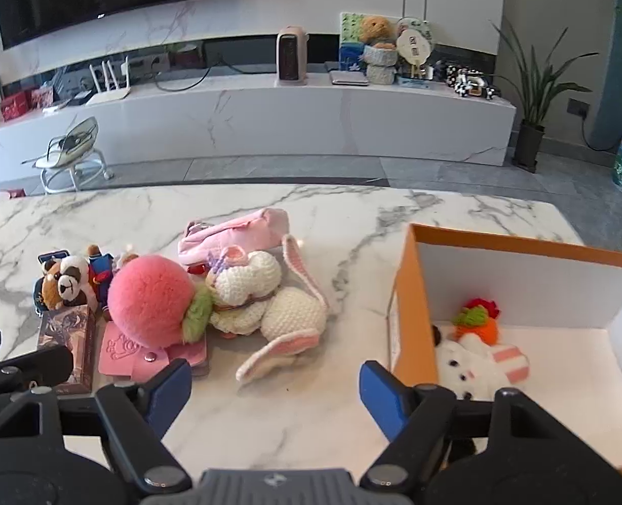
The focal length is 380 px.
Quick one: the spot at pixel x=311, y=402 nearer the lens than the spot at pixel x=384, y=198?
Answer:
Yes.
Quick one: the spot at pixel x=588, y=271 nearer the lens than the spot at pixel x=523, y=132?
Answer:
Yes.
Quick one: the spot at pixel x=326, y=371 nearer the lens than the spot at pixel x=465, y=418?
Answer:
No.
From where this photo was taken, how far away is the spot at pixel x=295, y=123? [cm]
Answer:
147.5
